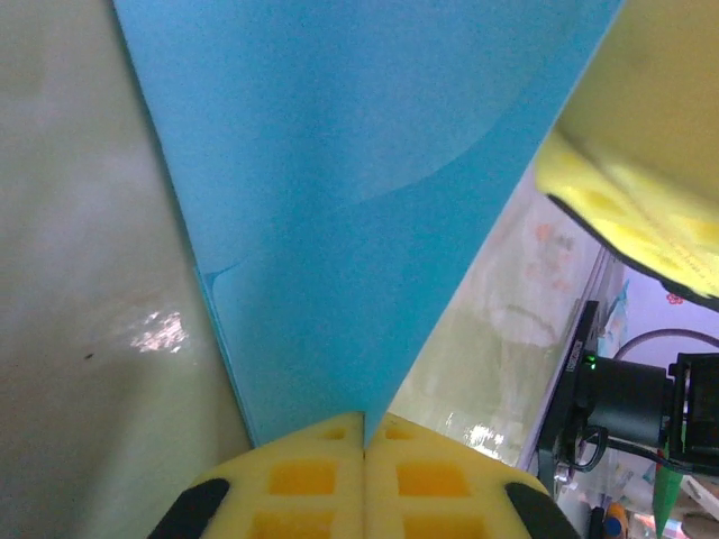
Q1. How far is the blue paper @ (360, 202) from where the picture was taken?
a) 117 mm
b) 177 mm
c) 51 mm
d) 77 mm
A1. d) 77 mm

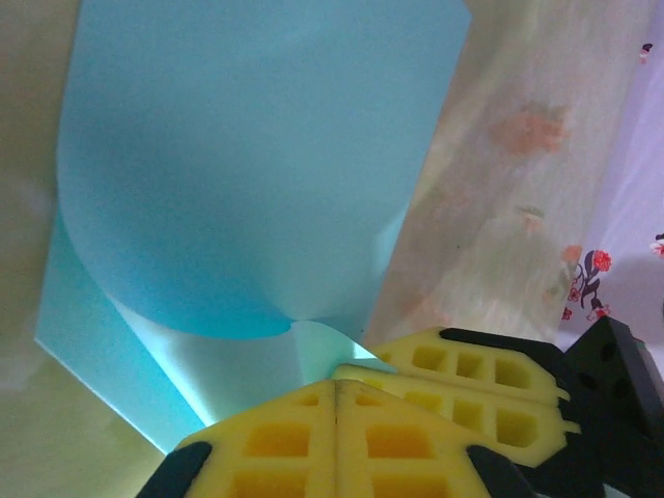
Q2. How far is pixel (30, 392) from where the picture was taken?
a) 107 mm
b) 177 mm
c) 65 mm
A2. c) 65 mm

